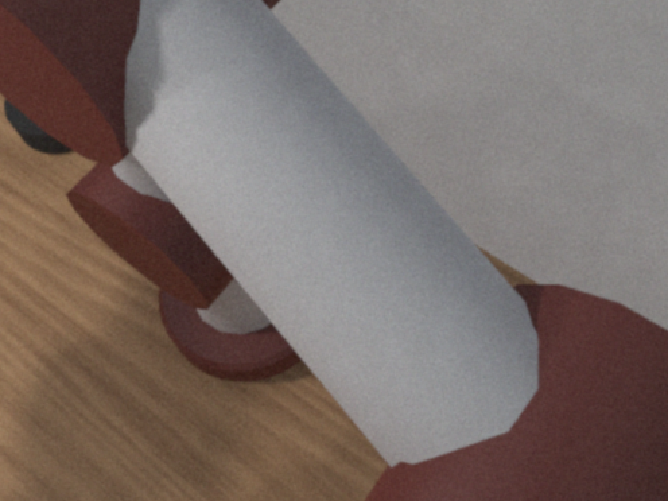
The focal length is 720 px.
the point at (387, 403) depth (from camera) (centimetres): 22.7
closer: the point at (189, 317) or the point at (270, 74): point at (270, 74)
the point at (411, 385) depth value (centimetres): 22.2
